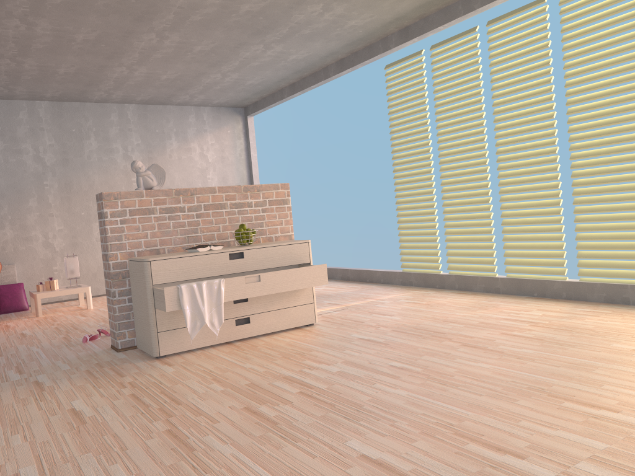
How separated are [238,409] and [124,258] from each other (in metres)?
1.75

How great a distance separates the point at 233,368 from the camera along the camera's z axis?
2956 millimetres

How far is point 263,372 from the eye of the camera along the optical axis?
9.26 feet

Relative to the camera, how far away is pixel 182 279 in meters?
3.39

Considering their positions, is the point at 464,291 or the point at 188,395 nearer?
the point at 188,395

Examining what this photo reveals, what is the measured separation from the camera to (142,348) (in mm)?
3517

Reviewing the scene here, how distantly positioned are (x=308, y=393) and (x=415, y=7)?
3588 millimetres

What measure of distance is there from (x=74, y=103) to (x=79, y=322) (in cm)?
321

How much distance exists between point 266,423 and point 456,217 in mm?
3270

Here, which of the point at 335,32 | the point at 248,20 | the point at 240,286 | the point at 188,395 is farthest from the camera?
the point at 335,32

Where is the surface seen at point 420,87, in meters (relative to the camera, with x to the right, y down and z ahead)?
(0.97, -1.41, 5.14)

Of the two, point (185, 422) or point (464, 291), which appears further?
point (464, 291)

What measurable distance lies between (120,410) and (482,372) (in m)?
1.63

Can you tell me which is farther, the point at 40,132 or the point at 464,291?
the point at 40,132

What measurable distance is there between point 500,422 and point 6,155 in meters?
6.47

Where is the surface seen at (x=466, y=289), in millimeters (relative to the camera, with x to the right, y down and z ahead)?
(1315, 451, 4848)

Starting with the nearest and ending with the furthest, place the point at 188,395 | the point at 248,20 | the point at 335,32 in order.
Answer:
the point at 188,395 → the point at 248,20 → the point at 335,32

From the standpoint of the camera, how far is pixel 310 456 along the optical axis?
1787mm

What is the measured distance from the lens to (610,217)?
375cm

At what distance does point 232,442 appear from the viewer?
1960 mm

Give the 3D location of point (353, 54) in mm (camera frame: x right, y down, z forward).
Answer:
(380, -1955, 5866)

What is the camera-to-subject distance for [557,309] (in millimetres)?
3725

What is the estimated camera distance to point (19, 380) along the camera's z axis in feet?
10.2
